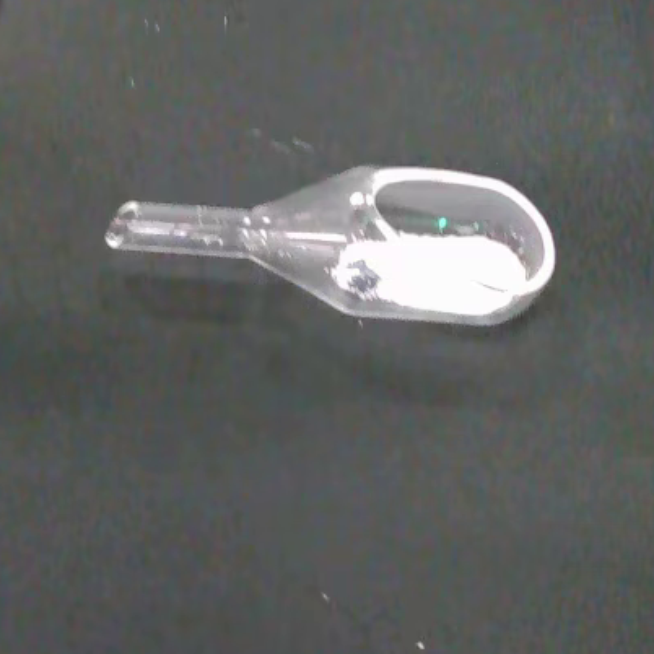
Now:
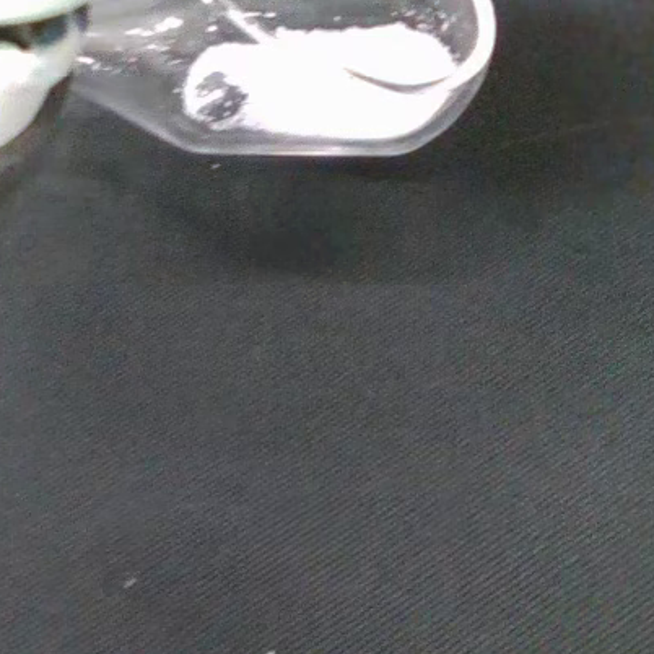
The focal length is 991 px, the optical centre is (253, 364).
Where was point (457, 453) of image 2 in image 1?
[535, 524]
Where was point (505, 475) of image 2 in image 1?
[566, 540]
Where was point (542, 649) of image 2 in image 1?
[594, 649]
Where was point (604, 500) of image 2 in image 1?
[628, 557]
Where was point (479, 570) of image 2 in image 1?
[552, 599]
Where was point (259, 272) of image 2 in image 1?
[395, 397]
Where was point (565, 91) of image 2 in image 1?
[592, 286]
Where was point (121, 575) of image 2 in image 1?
[320, 596]
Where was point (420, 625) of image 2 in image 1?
[517, 633]
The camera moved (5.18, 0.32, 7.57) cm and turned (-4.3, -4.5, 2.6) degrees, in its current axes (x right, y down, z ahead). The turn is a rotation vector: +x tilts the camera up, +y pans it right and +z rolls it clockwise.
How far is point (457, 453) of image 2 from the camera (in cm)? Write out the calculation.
Same point in image 1: (535, 524)
Lens distortion: small
Without the rotation = (535, 524) rotated by (4.3, 4.5, -2.6) degrees = (624, 437)
Shift in x = 624 − 457 = 167 px
Pixels from centre = 624 − 253 = 371 px
Depth = (focal length × move right − pixels from centre × move ahead) / shift = (991 × 5.18 − 371 × 7.57) / 167 = (5133.38 − 2808.47) / 167 = 2324.91 / 167 = 13.9 cm
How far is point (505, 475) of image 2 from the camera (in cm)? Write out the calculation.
Same point in image 1: (566, 540)
Lens distortion: small
Without the rotation = (566, 540) rotated by (4.3, 4.5, -2.6) degrees = (657, 452)
Shift in x = 657 − 505 = 152 px
Pixels from centre = 657 − 253 = 404 px
Depth = (focal length × move right − pixels from centre × move ahead) / shift = (991 × 5.18 − 404 × 7.57) / 152 = (5133.38 − 3058.28) / 152 = 2075.1 / 152 = 13.7 cm
